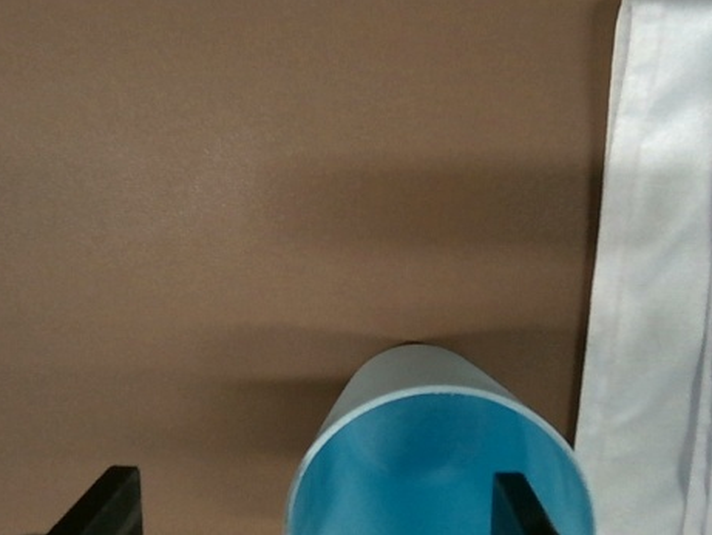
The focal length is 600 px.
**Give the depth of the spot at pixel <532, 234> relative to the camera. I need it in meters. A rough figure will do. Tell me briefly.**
Roughly 0.21 m from the viewpoint.

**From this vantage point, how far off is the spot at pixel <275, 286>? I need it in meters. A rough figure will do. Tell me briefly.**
Roughly 0.22 m from the viewpoint.

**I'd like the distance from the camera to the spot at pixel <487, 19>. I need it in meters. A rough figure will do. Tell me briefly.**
Roughly 0.21 m.

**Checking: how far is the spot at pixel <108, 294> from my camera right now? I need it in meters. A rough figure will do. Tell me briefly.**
0.22 m, roughly.

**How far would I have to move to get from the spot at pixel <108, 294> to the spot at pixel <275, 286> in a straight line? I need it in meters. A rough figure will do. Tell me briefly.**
I get 0.06 m.

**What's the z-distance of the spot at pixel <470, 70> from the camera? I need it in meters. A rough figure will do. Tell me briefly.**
It's 0.21 m away.

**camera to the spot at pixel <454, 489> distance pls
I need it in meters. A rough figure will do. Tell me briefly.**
The camera is 0.22 m from the spot at pixel <454, 489>.

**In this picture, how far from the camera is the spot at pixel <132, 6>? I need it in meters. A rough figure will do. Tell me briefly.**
I'd estimate 0.21 m.

